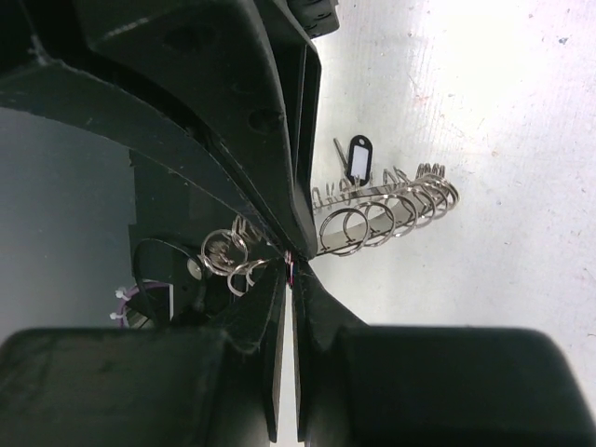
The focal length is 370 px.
[INFO] pixel 40,183 camera depth (cm): 42.6
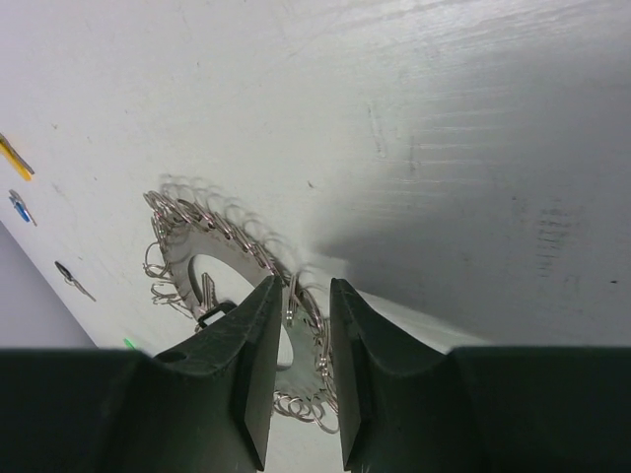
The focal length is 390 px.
[INFO] pixel 385,36 camera depth (cm): 9.0
